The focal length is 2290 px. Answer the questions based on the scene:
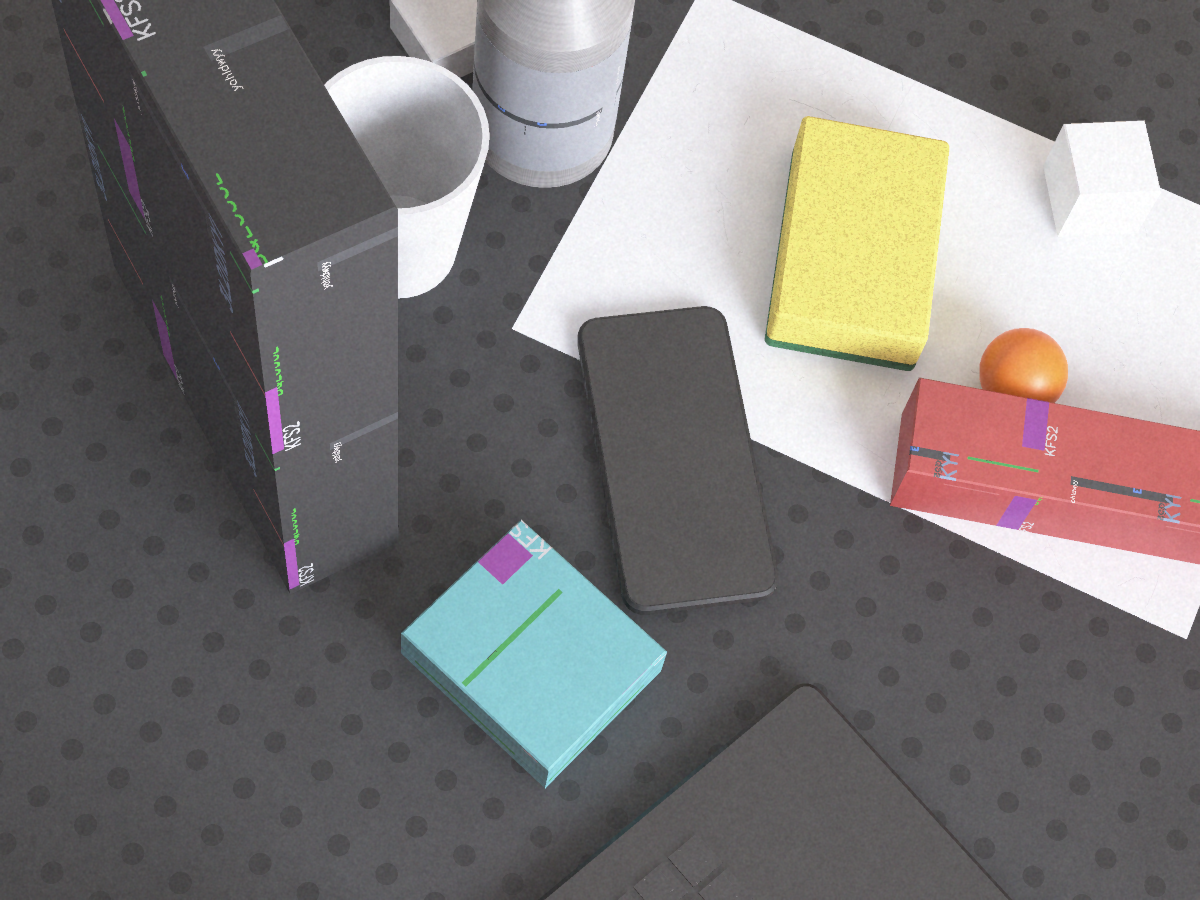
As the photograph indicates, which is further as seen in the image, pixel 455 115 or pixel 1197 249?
pixel 1197 249

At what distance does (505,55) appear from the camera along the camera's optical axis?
3.265 ft

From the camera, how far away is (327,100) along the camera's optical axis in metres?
0.75

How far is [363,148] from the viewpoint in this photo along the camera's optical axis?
1.03 m

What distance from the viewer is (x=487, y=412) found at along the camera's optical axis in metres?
1.03

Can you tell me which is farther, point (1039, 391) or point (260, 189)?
point (1039, 391)

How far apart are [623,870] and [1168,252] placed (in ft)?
1.33

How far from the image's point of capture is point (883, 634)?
3.295 ft

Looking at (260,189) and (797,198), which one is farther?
(797,198)

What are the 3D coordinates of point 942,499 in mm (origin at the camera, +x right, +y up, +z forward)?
(151, -22, 1013)

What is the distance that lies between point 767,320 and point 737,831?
0.24 meters

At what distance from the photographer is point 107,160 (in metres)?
0.91

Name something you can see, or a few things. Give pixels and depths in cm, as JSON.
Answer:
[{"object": "cube", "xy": [1101, 178], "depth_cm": 106.3}]

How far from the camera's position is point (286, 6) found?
1.11 meters

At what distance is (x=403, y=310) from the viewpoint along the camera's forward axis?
1.05m

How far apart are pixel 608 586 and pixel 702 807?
109mm

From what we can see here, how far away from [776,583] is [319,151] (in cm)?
34.4

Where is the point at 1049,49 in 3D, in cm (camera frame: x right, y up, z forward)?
(22.3, 19.9, 113.8)
